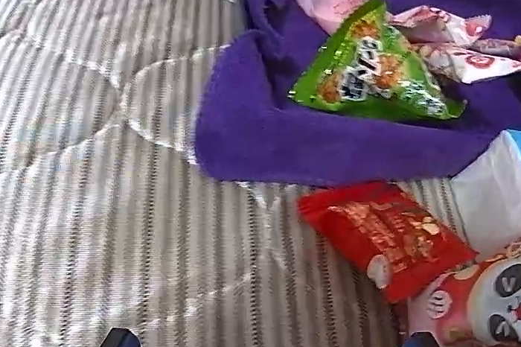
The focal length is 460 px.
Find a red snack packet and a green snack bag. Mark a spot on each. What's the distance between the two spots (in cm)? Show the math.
Red snack packet: pixel (375, 225), depth ≈ 18.9 cm
Green snack bag: pixel (367, 70), depth ≈ 22.2 cm
Difference in the image plane ≈ 7.9 cm
Depth difference = 22.2 - 18.9 = 3.3 cm
Total distance = √(difference in the image plane² + depth difference²) = √(7.9² + 3.3²) = 8.6 cm
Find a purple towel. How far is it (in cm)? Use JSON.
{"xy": [251, 134], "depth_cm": 20.0}
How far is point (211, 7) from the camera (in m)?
0.29
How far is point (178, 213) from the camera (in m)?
0.20
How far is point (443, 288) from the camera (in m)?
0.17
